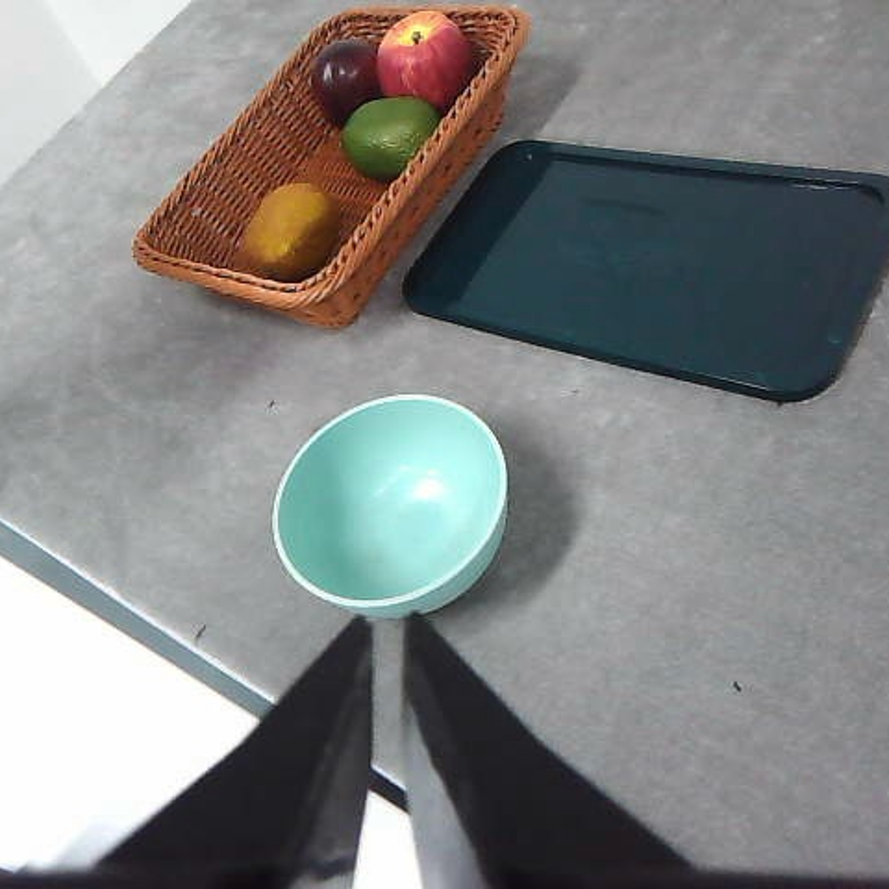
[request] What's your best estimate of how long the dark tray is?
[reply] 27.1 cm
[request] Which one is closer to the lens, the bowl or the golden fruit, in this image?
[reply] The bowl
